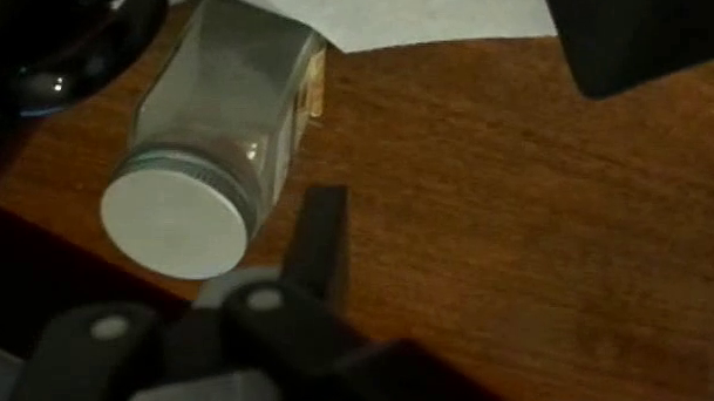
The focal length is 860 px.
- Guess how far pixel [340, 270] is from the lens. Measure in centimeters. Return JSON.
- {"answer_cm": 14.3}
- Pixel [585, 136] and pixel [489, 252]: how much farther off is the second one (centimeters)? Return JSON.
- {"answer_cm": 5.3}
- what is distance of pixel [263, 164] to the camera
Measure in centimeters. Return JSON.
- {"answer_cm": 25.1}
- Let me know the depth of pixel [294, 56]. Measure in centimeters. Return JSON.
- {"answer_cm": 27.8}
